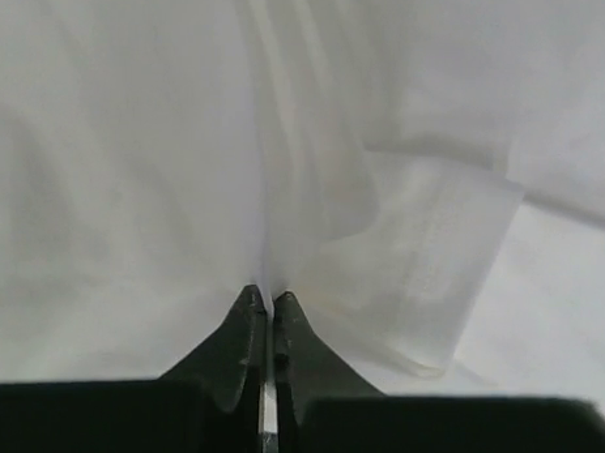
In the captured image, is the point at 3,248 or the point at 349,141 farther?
the point at 3,248

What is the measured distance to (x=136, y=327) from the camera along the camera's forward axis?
18.4 centimetres

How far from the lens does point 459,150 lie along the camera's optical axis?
150mm

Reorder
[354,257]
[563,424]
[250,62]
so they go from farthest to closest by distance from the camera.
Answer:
[354,257] > [250,62] > [563,424]

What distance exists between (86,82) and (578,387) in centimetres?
18.9

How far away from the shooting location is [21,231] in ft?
0.568

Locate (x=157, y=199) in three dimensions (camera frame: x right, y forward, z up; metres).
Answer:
(-0.047, 0.164, 0.009)

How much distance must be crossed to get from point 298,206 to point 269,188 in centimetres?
1.0

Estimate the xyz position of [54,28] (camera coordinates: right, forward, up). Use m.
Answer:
(-0.073, 0.146, 0.058)

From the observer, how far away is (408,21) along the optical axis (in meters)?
0.139

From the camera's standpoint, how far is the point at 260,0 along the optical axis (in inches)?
5.32

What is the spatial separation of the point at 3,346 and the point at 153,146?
11.1cm

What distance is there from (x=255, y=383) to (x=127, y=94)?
0.105 metres

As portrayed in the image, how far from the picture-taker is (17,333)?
193mm

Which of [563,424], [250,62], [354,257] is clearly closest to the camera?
[563,424]

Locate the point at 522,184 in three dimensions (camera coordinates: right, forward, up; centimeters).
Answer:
(6.4, 15.1, 1.2)

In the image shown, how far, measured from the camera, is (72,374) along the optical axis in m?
0.197

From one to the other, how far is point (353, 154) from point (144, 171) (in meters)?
0.066

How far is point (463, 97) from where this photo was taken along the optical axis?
145 mm

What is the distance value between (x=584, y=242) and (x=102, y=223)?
15.3 centimetres

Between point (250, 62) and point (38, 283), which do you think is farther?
point (38, 283)

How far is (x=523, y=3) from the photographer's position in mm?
136

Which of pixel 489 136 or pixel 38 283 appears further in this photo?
pixel 38 283
